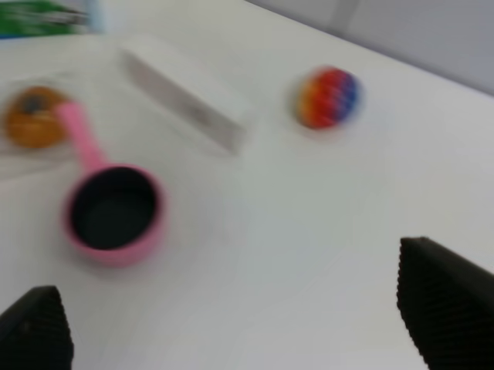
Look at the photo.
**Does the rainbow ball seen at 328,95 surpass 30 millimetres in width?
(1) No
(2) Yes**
(2) Yes

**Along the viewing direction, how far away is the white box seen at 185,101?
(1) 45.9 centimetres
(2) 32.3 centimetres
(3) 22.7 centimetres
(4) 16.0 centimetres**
(1) 45.9 centimetres

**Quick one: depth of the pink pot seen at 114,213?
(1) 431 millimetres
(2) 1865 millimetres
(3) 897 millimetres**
(1) 431 millimetres

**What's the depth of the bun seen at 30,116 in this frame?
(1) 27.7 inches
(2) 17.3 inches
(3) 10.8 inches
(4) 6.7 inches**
(2) 17.3 inches

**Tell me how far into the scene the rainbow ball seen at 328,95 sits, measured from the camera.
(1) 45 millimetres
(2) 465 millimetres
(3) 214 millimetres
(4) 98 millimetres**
(2) 465 millimetres

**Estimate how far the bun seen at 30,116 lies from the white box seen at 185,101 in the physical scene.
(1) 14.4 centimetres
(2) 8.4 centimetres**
(1) 14.4 centimetres

